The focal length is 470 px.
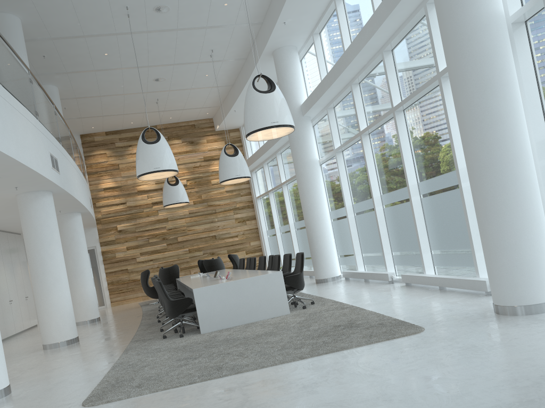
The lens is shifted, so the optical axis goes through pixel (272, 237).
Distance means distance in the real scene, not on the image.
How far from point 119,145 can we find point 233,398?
16183 millimetres

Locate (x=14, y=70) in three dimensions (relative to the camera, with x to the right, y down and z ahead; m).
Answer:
(-4.22, -2.72, 7.71)

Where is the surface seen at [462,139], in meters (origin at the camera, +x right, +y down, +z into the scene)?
(2.11, -1.08, 5.24)

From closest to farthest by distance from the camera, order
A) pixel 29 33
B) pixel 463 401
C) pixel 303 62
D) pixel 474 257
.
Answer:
pixel 463 401, pixel 474 257, pixel 29 33, pixel 303 62

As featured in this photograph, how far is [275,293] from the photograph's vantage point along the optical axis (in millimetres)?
7822

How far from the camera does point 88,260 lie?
43.3 ft

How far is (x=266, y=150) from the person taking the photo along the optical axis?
51.7ft

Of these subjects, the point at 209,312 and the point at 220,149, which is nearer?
the point at 209,312

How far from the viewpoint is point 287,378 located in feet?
13.8

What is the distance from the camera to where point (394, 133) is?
348 inches

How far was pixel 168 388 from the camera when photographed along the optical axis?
15.1 feet

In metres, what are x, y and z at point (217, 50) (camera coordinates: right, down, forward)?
(-1.51, -5.09, 12.90)

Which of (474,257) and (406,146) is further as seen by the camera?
(406,146)

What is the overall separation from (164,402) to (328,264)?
8203 millimetres

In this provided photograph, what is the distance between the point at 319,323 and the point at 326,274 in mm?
5532

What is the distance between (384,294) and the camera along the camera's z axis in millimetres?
8129

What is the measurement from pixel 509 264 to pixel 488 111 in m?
1.60

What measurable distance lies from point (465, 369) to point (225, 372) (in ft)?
7.63

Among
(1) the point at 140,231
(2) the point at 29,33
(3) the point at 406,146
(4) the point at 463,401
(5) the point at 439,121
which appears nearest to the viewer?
(4) the point at 463,401

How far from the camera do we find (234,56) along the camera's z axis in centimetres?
1351

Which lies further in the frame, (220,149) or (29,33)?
(220,149)

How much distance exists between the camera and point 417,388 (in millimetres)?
3382

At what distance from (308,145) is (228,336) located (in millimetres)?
6670
